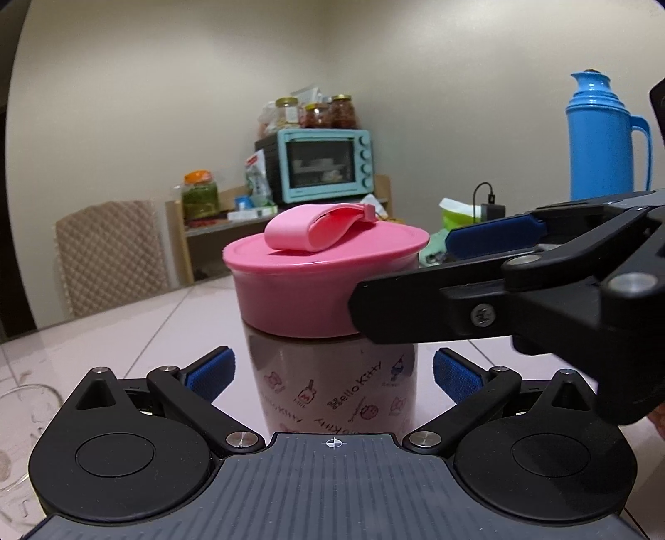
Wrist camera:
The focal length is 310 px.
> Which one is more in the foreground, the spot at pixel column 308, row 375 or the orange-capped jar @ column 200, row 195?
It's the spot at pixel column 308, row 375.
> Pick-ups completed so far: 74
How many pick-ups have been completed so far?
74 pick-ups
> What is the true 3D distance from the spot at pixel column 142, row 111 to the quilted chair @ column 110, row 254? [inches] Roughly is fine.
About 23in, straight-line.
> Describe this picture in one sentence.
A black gripper with blue pads is in front of a pink-lidded cup on a light tiled surface, with a chair, a small oven, jars and a blue flask in the background.
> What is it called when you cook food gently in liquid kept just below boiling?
Simmering
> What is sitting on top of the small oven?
Some jars
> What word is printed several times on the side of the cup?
Hello
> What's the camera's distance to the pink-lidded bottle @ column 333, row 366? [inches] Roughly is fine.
Around 4in.
